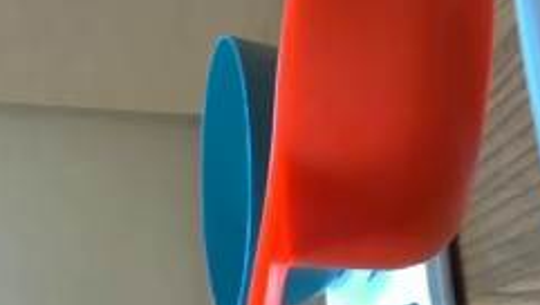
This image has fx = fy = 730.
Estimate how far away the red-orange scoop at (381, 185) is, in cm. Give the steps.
Real size ≈ 3.0 cm
Endpoints: (270, 171), (468, 196)
Apparent size = √((468 − 270)² + (196 − 171)²) = 200 px
Depth = focal length × real size ÷ apparent size = 730 × 3.0 ÷ 200 = 10.9 cm
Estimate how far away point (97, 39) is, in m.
0.90
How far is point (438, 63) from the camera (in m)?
0.10
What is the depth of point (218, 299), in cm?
45.6
